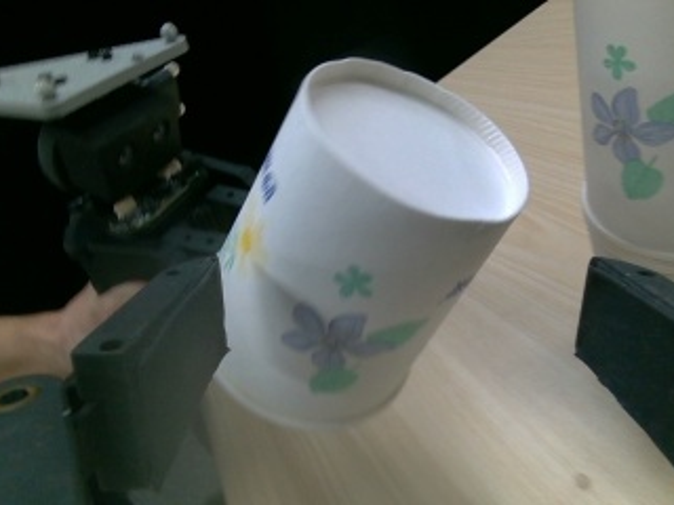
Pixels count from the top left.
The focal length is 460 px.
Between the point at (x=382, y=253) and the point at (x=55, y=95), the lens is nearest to the point at (x=382, y=253).
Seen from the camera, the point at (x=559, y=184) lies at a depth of 32.0 centimeters.
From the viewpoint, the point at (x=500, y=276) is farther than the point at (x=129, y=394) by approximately 22.3 centimeters.
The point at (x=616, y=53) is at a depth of 10.7 centimeters.
